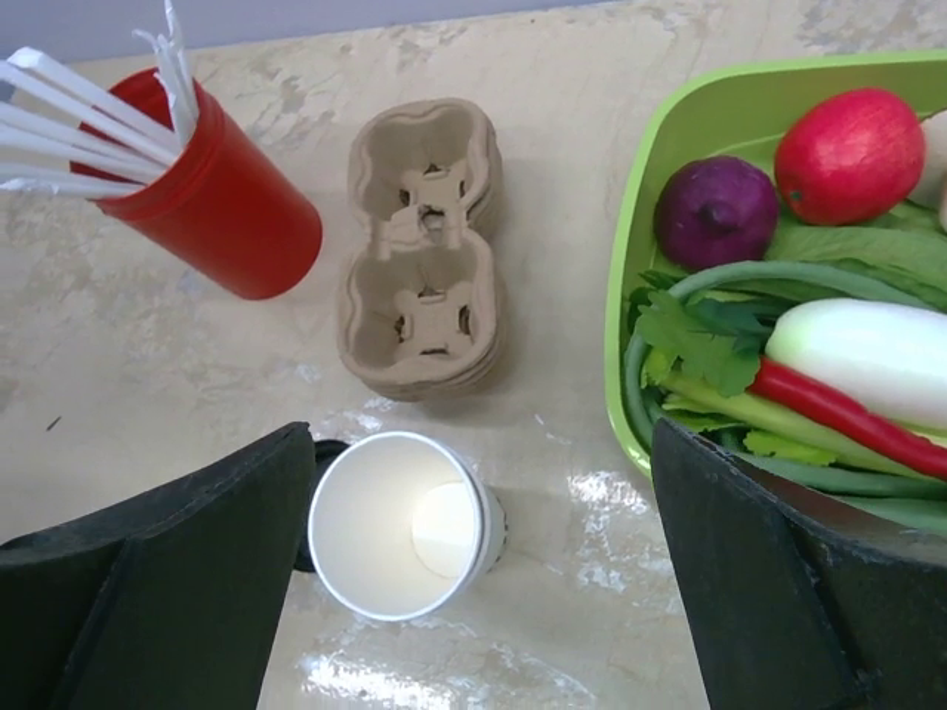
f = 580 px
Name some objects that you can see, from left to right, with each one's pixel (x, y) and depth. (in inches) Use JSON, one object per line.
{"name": "white plastic straw", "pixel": [22, 178], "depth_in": 13.2}
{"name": "white plastic straw", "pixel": [33, 59], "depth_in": 14.3}
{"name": "white plastic straw", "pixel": [61, 101], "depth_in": 14.6}
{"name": "white plastic straw", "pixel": [68, 153], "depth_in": 14.4}
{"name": "white plastic straw", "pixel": [117, 151], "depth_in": 15.3}
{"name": "white plastic straw", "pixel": [166, 74], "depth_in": 12.8}
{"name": "white plastic straw", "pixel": [176, 45], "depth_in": 13.1}
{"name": "white plastic straw", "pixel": [182, 90], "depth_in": 13.2}
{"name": "red cup", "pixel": [224, 209], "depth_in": 15.9}
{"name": "white cup", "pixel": [398, 525], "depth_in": 15.1}
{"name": "purple onion", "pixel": [713, 212], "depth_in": 13.9}
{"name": "green plastic basket", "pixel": [743, 111], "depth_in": 14.9}
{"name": "green celery", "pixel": [759, 413], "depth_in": 12.4}
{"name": "red chili pepper", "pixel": [808, 397], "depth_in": 11.4}
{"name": "green bean", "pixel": [827, 479], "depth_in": 12.0}
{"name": "red tomato", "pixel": [853, 157], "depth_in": 12.9}
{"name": "green bean", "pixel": [858, 286], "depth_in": 12.2}
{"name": "white radish", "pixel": [891, 358], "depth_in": 11.2}

